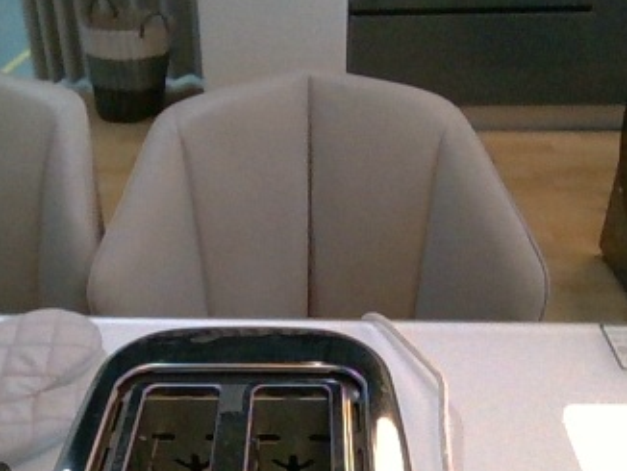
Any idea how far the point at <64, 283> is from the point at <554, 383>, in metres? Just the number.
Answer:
0.532
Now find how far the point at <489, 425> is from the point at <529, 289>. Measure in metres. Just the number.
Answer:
0.243
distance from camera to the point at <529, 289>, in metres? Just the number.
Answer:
0.833
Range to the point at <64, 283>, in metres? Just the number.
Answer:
0.856
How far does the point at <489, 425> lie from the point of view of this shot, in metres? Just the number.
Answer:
0.628
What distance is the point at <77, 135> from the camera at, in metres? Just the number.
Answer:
0.914
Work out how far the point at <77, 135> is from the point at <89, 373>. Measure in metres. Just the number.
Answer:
0.366
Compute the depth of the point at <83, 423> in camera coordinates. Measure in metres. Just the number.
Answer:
0.340
